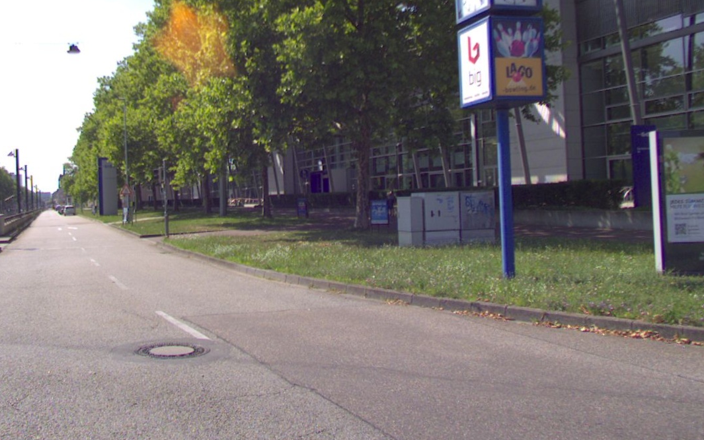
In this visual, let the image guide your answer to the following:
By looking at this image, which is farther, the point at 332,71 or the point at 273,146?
the point at 273,146

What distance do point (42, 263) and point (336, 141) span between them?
12.1 meters

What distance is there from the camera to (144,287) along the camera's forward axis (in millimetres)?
12669

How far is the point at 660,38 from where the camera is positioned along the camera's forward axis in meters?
38.4

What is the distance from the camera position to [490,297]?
987 cm

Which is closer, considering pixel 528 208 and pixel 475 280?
pixel 475 280

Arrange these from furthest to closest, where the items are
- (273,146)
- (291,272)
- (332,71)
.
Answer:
(273,146), (332,71), (291,272)

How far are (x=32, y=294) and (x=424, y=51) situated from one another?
15.1 metres

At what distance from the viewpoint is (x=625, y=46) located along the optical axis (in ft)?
106

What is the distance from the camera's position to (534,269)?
1219cm

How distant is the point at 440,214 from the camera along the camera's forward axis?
19808mm

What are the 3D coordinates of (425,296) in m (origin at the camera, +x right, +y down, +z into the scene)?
(1.03, 1.09, 10.12)

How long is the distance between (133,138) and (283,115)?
29.0 m

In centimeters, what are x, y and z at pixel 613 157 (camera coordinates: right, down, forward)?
(1508, -365, 4181)

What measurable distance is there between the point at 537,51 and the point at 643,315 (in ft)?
15.4

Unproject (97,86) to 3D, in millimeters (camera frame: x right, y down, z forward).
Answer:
(-28401, -14436, 69823)

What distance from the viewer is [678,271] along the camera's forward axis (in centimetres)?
1205

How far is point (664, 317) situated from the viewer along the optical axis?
830 cm

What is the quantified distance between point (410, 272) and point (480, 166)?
39317 mm

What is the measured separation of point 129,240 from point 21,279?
18.6 m

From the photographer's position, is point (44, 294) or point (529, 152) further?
point (529, 152)

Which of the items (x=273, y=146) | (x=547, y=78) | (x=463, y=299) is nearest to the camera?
(x=463, y=299)

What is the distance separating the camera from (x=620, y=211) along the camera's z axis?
82.5 ft
